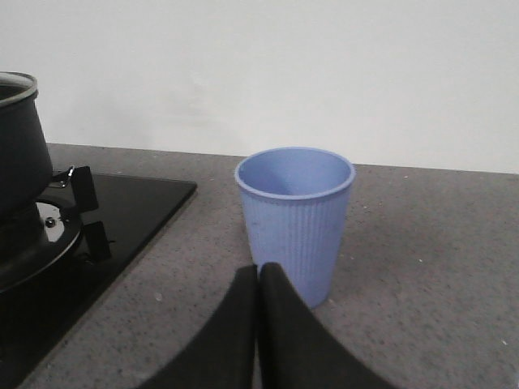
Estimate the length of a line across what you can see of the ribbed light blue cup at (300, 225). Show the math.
Real size ≈ 6.8 cm
Edge pixels: (244, 213), (342, 234)
Size in the image = sqrt((342 - 244)^2 + (234 - 213)^2) = 100 px
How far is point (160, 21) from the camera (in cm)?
51.4
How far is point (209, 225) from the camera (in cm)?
41.1
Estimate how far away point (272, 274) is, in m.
0.106
